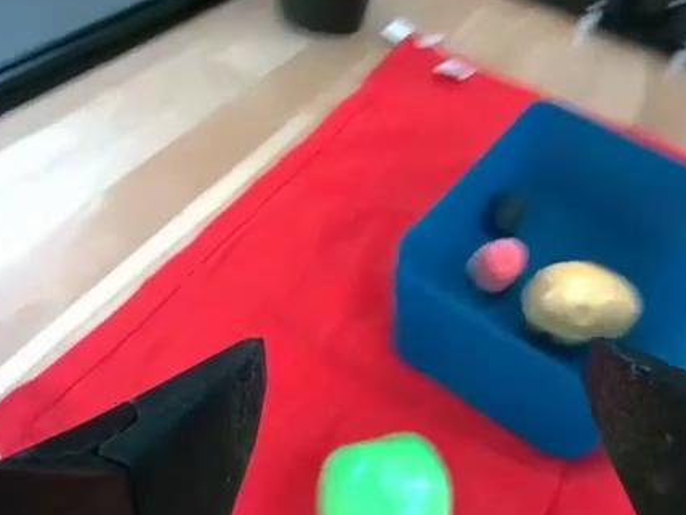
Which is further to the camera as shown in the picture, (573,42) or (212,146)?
(573,42)

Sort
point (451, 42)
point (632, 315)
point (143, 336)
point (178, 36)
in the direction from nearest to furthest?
point (143, 336) < point (632, 315) < point (178, 36) < point (451, 42)

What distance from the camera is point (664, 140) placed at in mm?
441

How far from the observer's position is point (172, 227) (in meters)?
0.288

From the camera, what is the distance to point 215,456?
8.5 centimetres

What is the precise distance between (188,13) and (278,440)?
392mm

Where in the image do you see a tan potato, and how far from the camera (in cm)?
[581, 299], 25.9 cm

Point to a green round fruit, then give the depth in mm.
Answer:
(385, 493), 176 mm

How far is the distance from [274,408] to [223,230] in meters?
0.108

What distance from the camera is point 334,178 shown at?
1.124 feet

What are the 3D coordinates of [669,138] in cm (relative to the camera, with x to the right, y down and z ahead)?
(28.7, -10.4, 44.4)

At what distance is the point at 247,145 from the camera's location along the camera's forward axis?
352mm

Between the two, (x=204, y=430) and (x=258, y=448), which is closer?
(x=204, y=430)

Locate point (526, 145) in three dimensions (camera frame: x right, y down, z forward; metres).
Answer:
(0.119, -0.072, 0.333)

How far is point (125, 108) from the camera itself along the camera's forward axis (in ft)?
1.169

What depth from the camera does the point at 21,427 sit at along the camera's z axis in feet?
0.661

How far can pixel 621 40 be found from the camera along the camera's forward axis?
0.570 metres

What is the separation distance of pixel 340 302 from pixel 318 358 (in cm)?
3.5

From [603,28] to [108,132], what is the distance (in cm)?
53.6
